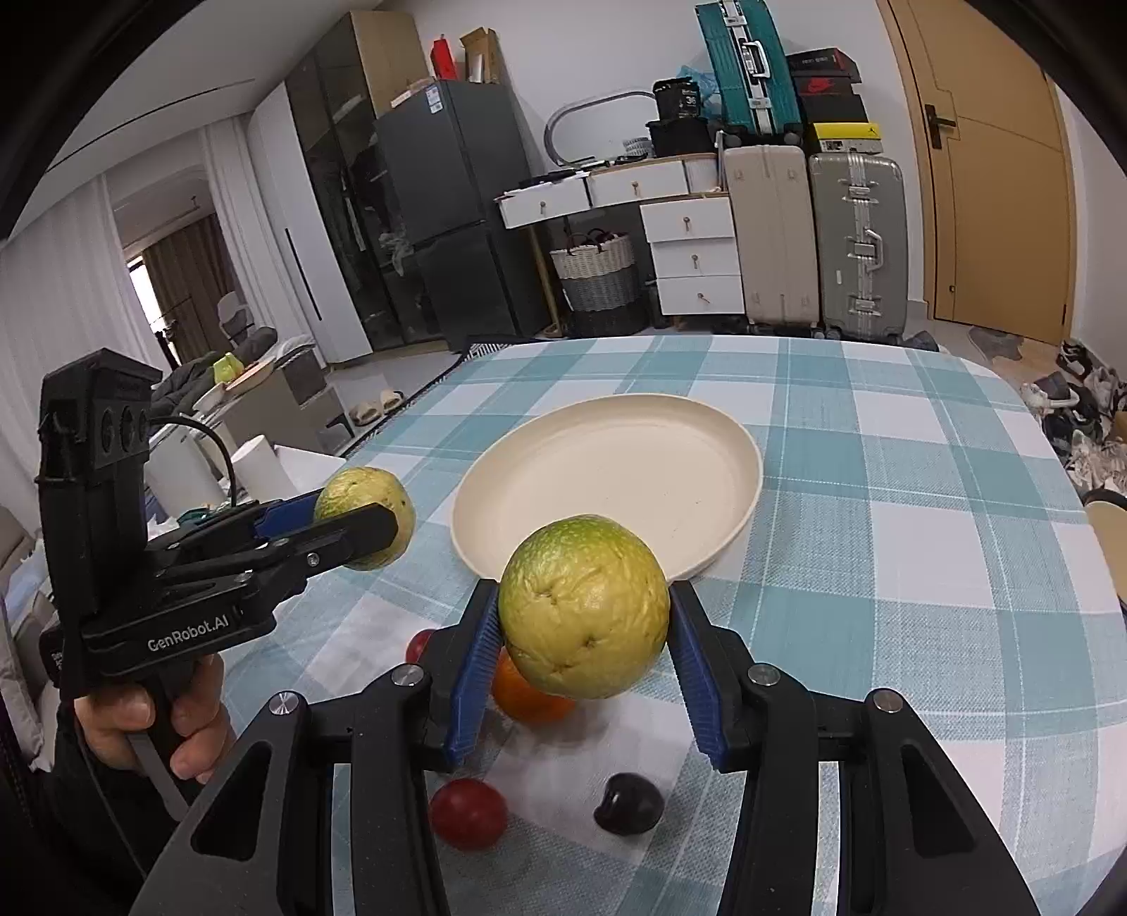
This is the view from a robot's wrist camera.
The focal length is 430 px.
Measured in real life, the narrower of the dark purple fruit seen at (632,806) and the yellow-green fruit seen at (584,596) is the dark purple fruit.
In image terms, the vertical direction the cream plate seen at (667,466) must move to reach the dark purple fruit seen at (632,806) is down.
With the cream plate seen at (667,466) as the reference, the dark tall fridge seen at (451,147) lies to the left in the picture.
